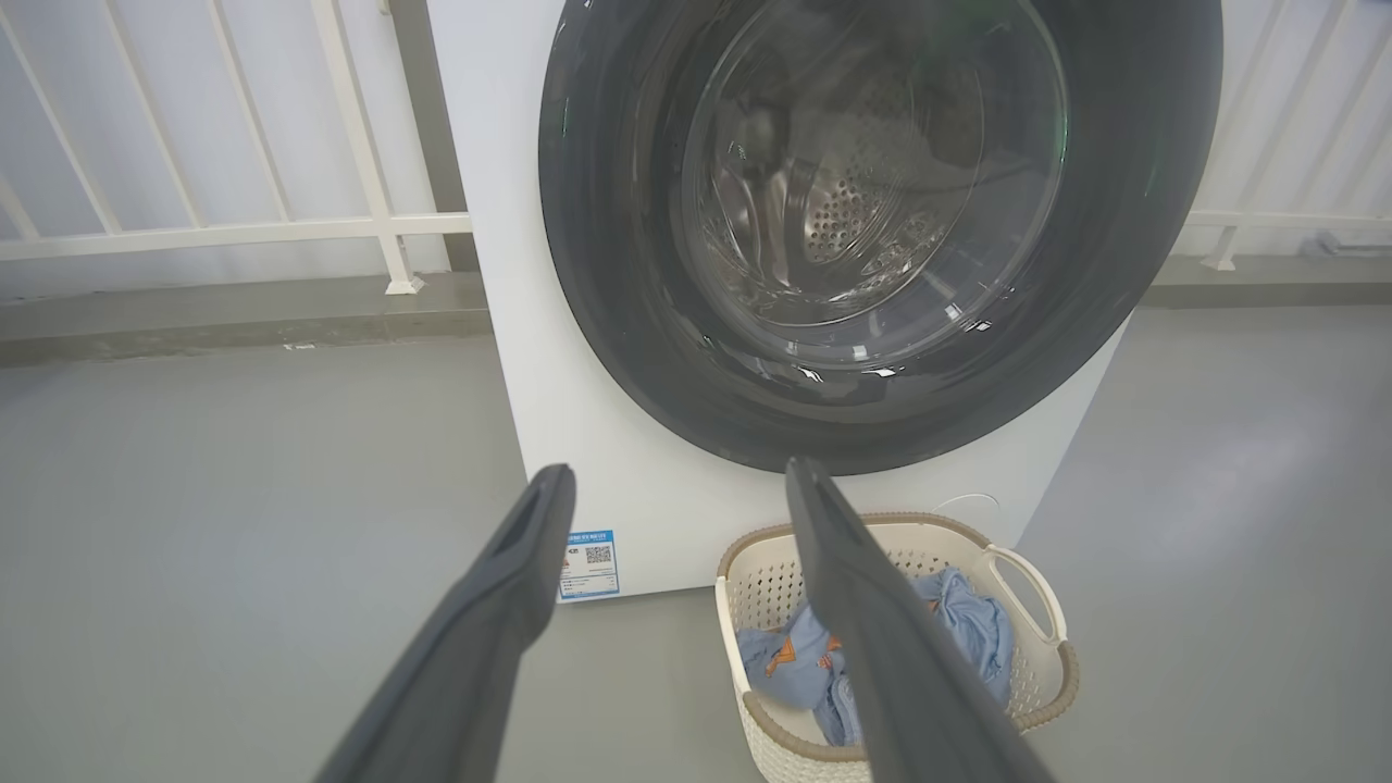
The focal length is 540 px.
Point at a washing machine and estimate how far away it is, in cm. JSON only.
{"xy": [839, 286], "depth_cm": 48.6}
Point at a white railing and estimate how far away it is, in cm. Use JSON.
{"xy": [378, 224], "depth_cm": 110.8}
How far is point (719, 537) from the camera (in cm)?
55.9
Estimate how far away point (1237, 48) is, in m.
1.086
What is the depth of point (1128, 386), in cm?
102.5
